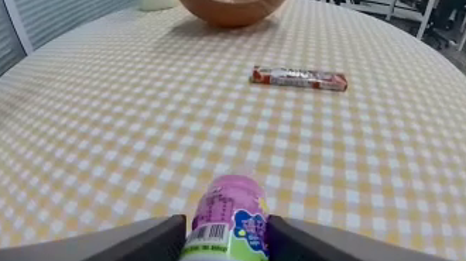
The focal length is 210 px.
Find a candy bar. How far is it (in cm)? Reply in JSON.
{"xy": [300, 78], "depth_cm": 24.9}
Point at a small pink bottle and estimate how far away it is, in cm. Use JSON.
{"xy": [229, 237], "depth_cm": 8.5}
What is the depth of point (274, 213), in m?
0.14
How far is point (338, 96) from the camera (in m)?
0.24
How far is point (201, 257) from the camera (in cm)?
7.9
